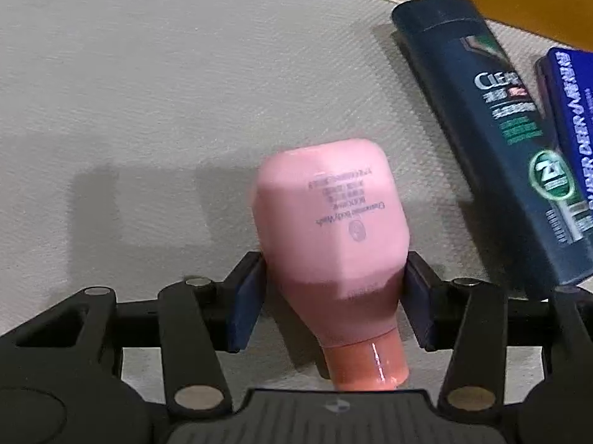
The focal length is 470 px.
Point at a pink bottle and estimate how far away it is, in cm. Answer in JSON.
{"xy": [326, 204], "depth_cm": 12.7}
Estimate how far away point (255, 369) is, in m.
0.151
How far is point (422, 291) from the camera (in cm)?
11.5
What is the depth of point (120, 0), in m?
0.230
